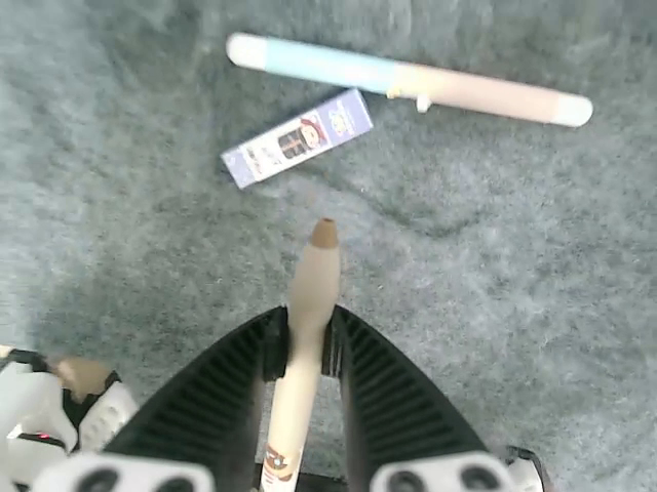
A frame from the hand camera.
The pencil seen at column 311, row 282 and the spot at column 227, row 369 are 3.0 centimeters apart.
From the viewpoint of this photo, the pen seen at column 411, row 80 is 17.5 centimeters away.
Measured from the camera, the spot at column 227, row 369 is 10.5 centimeters away.
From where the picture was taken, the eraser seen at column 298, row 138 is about 18.9 centimeters away.
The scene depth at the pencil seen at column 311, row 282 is 12.0 centimeters.
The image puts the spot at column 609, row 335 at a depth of 23.6 centimeters.
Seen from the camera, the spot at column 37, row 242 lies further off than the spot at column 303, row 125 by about 3.2 centimeters.
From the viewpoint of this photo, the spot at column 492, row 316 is 23.2 centimeters away.
